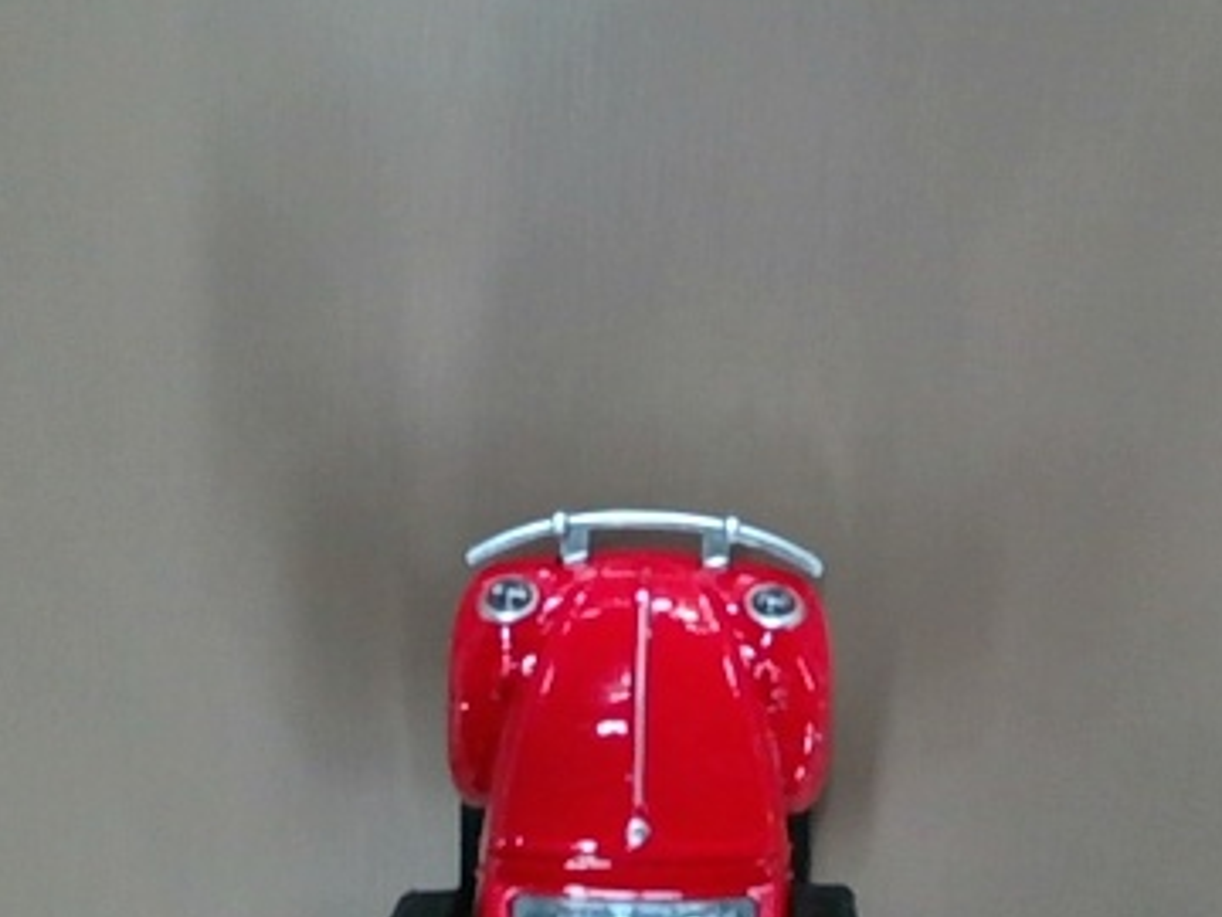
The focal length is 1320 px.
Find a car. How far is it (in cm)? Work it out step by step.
Position in the image: (643, 718)
Edges: (474, 885), (790, 889)
Size in pixels = √((790 - 474)² + (889 - 885)²) = 316 px
True size ≈ 3.2 cm
Distance = focal length · true size / size in pixels = 1320 · 3.2 / 316 = 13.4 cm
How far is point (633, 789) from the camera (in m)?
0.132
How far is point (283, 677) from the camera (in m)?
0.165
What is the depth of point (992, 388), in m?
0.166
